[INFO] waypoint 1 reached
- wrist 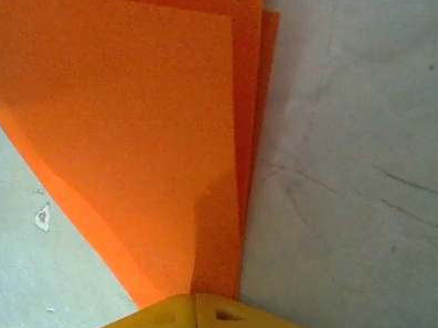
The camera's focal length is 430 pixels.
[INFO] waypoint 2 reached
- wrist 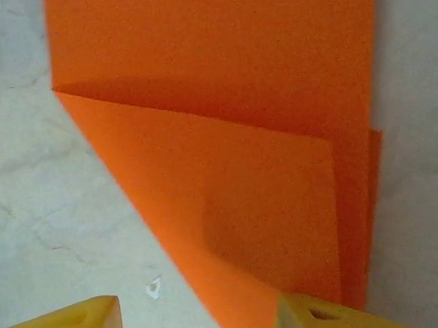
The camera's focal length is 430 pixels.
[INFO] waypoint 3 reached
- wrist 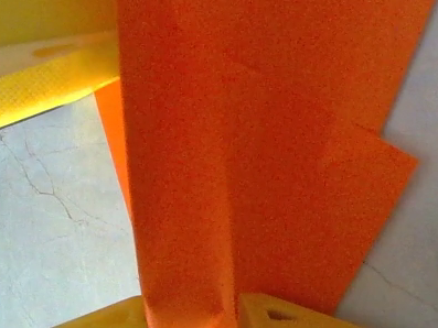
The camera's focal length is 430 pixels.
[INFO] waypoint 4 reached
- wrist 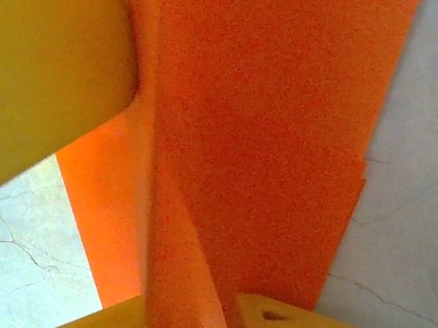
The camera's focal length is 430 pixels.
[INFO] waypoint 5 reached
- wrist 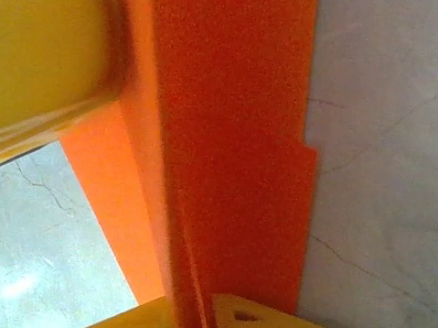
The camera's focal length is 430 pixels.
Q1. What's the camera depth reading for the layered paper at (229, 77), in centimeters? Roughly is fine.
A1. ~7 centimetres.

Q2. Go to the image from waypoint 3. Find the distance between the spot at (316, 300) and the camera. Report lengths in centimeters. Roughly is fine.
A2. ~9 centimetres.

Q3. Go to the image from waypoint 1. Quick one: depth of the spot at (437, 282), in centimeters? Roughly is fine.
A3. ~7 centimetres.

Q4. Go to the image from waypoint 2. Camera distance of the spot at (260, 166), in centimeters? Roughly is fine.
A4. ~10 centimetres.

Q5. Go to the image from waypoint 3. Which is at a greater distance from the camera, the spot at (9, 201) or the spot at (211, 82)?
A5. The spot at (9, 201).

